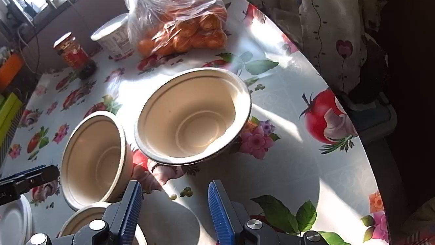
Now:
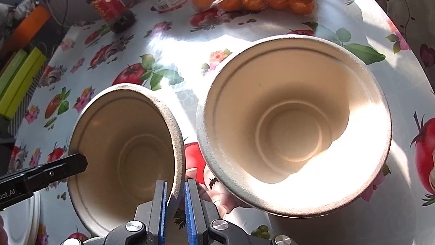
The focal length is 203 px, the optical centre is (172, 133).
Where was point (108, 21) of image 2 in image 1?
[75, 70]
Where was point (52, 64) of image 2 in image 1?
[28, 107]
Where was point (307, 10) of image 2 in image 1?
[219, 44]
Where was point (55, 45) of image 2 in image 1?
[28, 91]
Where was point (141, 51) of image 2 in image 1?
[103, 93]
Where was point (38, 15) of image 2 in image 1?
[13, 62]
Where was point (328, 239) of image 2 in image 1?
[234, 188]
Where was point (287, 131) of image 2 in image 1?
[196, 129]
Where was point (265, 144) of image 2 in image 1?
[182, 140]
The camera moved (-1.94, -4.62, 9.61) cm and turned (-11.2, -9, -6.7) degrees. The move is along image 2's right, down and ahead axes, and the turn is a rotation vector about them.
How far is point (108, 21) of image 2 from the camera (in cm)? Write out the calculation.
Same point in image 1: (75, 70)
Lens distortion: too large to triangulate
Estimated depth ≈ 39.2 cm
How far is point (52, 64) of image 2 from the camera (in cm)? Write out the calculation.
Same point in image 1: (28, 107)
Lens distortion: too large to triangulate
Estimated depth ≈ 50.7 cm
